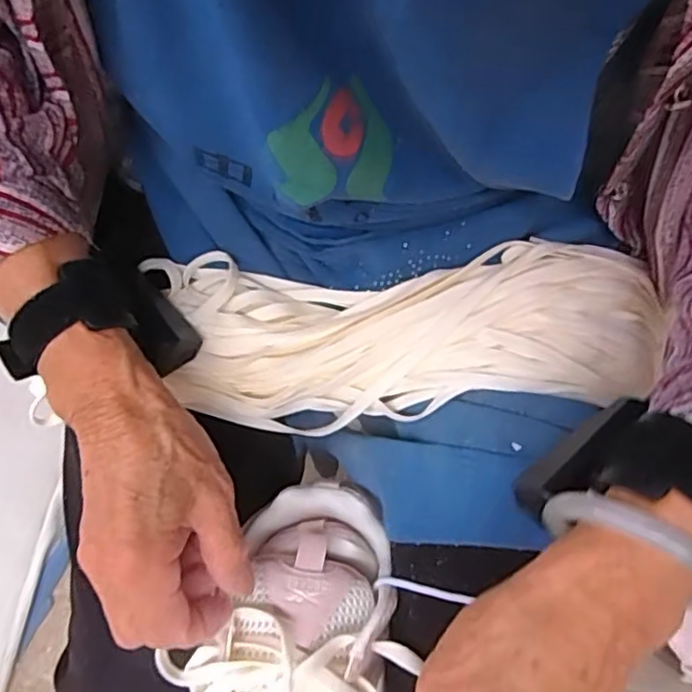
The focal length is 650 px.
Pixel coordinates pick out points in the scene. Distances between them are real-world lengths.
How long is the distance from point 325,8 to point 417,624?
11.01 inches

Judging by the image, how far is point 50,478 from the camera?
0.724m

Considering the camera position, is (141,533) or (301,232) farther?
(301,232)

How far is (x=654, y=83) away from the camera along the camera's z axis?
0.284 metres

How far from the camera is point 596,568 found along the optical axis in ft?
0.724

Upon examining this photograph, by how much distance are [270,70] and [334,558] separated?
0.250 m

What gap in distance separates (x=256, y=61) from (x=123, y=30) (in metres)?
0.066

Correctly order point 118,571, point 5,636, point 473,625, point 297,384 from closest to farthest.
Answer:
point 473,625
point 118,571
point 297,384
point 5,636

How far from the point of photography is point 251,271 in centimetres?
38.2

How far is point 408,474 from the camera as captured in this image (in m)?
0.358

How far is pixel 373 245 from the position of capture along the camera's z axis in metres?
0.361

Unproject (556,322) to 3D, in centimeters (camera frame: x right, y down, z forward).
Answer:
(11.4, -1.3, 35.4)

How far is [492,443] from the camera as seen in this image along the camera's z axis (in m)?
0.346

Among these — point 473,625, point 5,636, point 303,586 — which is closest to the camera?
point 473,625

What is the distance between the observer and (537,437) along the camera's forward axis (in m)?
0.342

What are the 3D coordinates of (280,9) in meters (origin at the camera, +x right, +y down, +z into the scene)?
(-0.021, -0.111, 0.215)

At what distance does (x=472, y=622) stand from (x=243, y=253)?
23.6 centimetres

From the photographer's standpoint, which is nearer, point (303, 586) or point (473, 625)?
point (473, 625)

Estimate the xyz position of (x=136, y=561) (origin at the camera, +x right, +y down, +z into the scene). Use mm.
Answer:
(-89, 92, 278)

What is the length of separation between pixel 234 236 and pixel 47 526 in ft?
1.575

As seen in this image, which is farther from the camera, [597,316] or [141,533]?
[597,316]

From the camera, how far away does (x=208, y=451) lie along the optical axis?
1.022ft

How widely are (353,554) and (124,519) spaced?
138 mm
